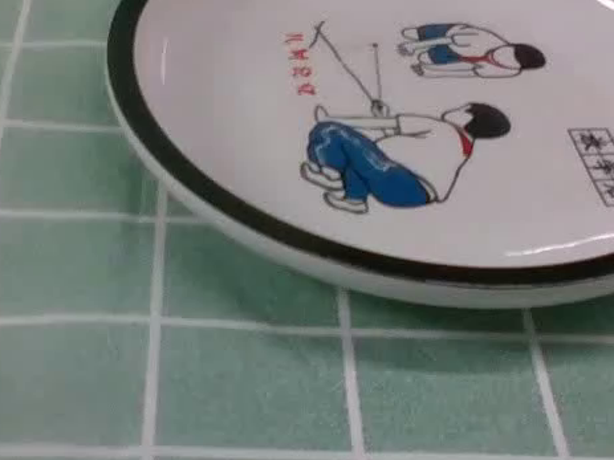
Input: Between the spot at (460, 92) and the spot at (33, 373), what's closest to the camera?
Output: the spot at (33, 373)
Input: Between the cartoon plate @ (438, 93) and the spot at (202, 316), what's closest to the camera?
Output: the spot at (202, 316)
Input: Between the spot at (450, 215) and the spot at (340, 20), what's closest to the camera?
Output: the spot at (450, 215)
